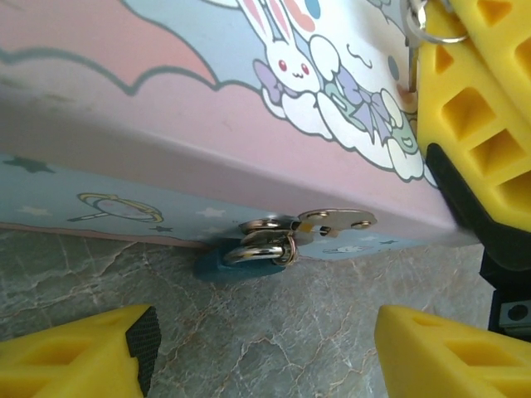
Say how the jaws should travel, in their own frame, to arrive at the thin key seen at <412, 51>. right: 39 mm / up: 70 mm / forward: 26 mm
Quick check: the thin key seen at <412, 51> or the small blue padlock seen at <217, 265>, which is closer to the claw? the small blue padlock
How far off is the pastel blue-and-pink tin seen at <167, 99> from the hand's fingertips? approx. 71 mm
